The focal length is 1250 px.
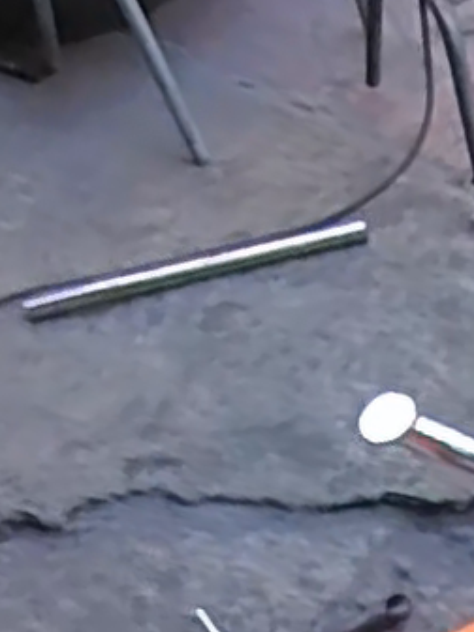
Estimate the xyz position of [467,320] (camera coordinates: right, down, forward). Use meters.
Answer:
(0.244, 0.005, 1.313)

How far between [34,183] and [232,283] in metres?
0.301

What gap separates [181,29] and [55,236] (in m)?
0.352

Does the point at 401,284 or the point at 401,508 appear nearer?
the point at 401,508

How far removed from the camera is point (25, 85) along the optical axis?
1.689m

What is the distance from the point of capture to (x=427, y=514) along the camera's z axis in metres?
1.228

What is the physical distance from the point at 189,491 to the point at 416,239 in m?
0.383

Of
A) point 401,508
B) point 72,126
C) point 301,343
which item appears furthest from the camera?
point 72,126

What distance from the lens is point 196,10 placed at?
1678 mm

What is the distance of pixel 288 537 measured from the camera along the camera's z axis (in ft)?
4.059

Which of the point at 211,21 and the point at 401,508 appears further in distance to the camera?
the point at 211,21

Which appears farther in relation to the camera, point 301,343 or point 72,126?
point 72,126

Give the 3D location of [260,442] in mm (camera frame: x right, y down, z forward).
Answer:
(25, 131, 1299)

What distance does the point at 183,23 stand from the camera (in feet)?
5.460

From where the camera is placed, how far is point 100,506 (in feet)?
4.244

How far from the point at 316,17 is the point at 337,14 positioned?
2.9cm

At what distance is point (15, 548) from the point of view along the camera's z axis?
1298mm

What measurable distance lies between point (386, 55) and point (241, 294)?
380 mm

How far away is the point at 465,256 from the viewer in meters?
1.373

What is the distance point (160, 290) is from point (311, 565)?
38.3 centimetres

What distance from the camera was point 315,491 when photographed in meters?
1.257

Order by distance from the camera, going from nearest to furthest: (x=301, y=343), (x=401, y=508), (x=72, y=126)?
(x=401, y=508) < (x=301, y=343) < (x=72, y=126)

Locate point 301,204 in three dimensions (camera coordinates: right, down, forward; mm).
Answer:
(78, -135, 1507)
